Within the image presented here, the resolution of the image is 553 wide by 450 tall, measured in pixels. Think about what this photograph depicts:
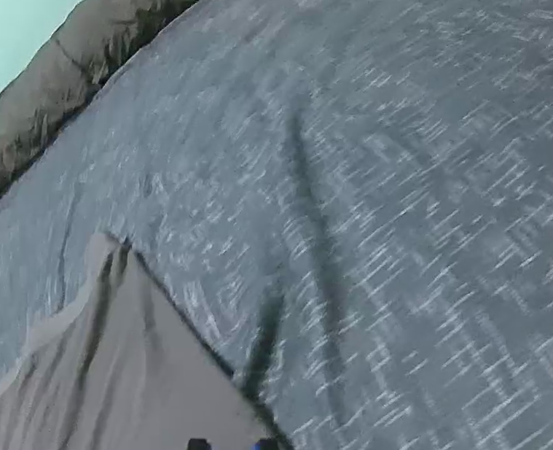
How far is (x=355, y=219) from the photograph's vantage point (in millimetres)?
192

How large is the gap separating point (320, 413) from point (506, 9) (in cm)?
25.3

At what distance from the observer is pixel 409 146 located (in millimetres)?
200

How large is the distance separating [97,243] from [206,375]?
0.656 feet

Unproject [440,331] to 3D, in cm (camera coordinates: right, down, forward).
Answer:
(5.4, 3.2, 13.4)

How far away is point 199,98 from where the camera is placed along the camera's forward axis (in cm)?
41.9

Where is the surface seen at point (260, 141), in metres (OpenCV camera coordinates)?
(-0.010, -0.055, 0.284)

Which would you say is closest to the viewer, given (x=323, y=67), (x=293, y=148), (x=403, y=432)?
(x=403, y=432)

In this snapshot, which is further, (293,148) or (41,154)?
(41,154)

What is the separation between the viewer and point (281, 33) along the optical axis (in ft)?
1.334

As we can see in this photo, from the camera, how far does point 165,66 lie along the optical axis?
0.595 m

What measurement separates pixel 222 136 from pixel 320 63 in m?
0.091

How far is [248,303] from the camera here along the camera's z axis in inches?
7.83

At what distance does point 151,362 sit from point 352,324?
0.111 m

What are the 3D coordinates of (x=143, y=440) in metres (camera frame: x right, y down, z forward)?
(-0.061, 0.099, 0.181)

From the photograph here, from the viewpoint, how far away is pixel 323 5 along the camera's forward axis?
0.396 meters

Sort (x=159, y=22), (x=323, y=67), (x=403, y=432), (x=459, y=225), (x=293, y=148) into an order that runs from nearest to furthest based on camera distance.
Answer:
(x=403, y=432)
(x=459, y=225)
(x=293, y=148)
(x=323, y=67)
(x=159, y=22)

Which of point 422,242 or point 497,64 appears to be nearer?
point 422,242

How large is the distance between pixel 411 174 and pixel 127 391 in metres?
0.175

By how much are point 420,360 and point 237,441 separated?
7.5 centimetres

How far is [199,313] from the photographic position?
0.706 feet

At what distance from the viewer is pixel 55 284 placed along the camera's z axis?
34.6 cm

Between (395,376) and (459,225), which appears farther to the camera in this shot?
(459,225)
